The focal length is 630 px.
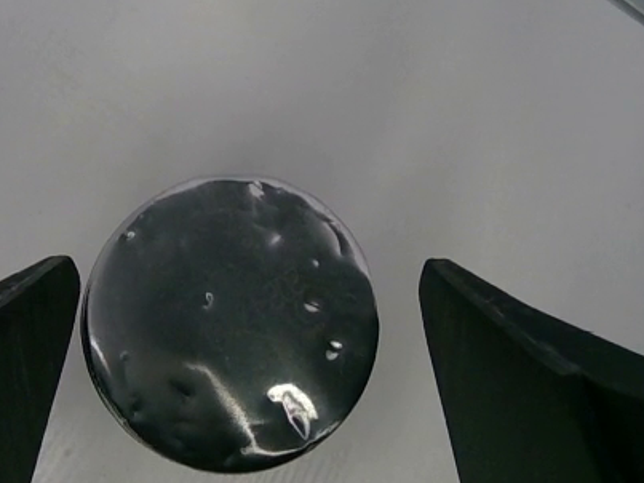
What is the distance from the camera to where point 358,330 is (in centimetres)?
12.2

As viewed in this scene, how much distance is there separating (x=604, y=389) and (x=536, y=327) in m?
0.027

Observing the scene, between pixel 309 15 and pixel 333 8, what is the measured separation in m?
0.013

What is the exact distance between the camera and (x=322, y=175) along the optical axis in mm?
282

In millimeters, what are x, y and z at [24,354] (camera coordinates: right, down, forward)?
(-57, 22, 117)

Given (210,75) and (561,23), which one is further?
(561,23)

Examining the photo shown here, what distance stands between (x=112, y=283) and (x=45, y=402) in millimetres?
39

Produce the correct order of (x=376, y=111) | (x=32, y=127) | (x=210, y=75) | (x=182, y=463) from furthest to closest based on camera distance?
(x=376, y=111)
(x=210, y=75)
(x=32, y=127)
(x=182, y=463)

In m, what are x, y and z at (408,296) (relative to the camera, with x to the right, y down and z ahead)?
(0.038, 0.024, 0.287)

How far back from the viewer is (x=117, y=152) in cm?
25.6

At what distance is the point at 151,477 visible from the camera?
244 millimetres

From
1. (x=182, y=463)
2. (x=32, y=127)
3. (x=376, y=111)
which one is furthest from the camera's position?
(x=376, y=111)

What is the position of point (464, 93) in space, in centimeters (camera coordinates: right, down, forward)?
(7.0, -7.3, 31.0)

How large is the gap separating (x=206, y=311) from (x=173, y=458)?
0.084ft

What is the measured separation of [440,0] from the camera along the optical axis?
0.314 metres

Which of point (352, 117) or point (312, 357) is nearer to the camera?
point (312, 357)

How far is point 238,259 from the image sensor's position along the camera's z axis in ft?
0.376

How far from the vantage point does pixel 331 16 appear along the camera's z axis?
29.4 centimetres

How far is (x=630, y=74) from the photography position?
1.128 ft

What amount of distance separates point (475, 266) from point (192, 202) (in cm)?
20.9

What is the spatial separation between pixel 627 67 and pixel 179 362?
32.2 centimetres

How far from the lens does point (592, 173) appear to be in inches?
12.87

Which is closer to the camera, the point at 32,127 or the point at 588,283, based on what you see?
the point at 32,127
